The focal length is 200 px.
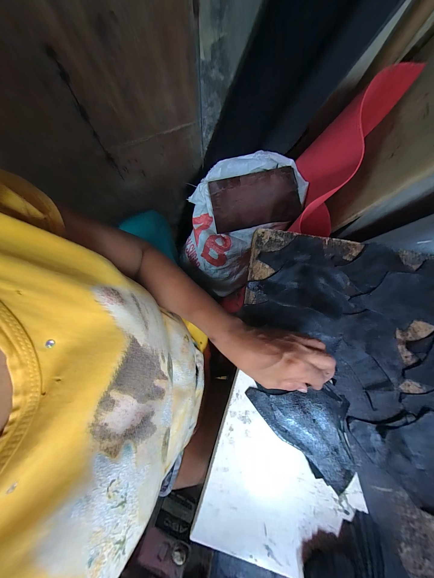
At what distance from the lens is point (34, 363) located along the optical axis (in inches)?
5.63

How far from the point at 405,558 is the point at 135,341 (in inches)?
16.96

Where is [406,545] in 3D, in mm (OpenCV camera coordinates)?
(241, 327, 257)

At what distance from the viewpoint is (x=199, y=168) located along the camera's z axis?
0.894 m

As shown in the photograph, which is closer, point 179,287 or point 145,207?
point 179,287

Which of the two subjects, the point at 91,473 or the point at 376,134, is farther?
the point at 376,134

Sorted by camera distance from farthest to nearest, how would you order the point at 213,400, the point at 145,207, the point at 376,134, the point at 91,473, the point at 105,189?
the point at 145,207
the point at 105,189
the point at 376,134
the point at 213,400
the point at 91,473

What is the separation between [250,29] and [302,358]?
2.675ft

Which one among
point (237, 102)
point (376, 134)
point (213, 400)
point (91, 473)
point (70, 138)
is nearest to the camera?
point (91, 473)

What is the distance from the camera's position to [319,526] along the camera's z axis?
241mm

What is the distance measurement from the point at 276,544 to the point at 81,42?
0.938m

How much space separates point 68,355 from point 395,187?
59.2 cm

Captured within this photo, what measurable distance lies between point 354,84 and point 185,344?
80.3cm

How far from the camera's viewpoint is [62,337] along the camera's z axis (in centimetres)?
15.6

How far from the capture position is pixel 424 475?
27.4cm

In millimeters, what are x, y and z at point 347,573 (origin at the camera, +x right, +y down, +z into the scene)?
(137, 301, 213)

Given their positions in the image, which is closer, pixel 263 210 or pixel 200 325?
pixel 200 325

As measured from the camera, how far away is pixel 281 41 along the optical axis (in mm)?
501

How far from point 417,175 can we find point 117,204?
0.927m

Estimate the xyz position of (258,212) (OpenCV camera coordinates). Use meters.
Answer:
(0.141, -0.261, 0.684)

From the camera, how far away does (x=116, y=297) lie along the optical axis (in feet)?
0.601

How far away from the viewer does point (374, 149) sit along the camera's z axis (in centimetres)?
49.4

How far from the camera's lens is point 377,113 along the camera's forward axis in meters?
0.480
